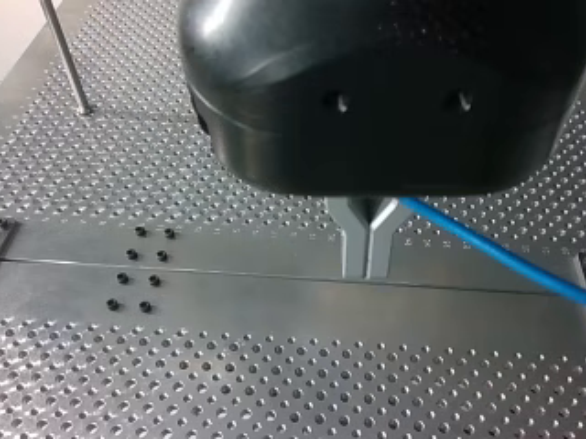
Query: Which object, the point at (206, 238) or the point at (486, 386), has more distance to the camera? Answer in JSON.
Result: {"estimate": "point at (206, 238)"}
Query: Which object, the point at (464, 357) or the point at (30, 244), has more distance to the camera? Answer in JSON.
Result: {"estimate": "point at (30, 244)"}
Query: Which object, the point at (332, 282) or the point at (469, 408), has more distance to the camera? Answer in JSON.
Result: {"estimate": "point at (332, 282)"}
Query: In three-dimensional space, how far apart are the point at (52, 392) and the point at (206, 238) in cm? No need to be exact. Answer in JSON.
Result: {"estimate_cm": 20}
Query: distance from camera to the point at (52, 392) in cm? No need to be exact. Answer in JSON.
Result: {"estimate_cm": 47}
